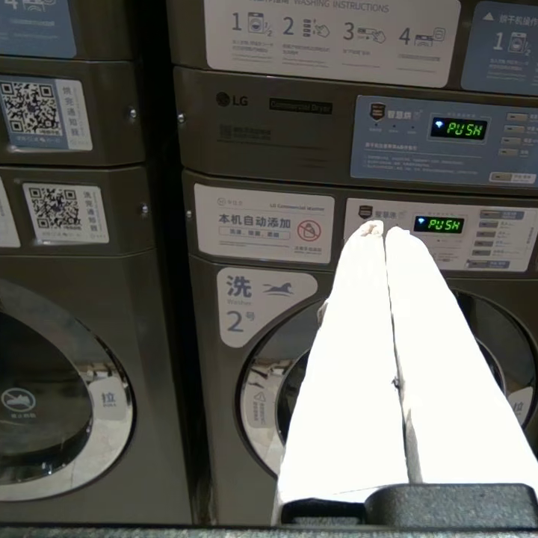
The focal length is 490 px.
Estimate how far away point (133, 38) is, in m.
0.57
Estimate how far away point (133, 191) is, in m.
0.66
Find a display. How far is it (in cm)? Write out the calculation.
Location: (449, 128)
Edges: (431, 127), (486, 130)
Size in pixels = sqrt((486 - 431)**2 + (130 - 127)**2) = 55 px
Real size ~ 6.8 cm
Distance = focal length * real size / size in pixels = 490 * 6.8 / 55 = 60.6 cm
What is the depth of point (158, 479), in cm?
97.2
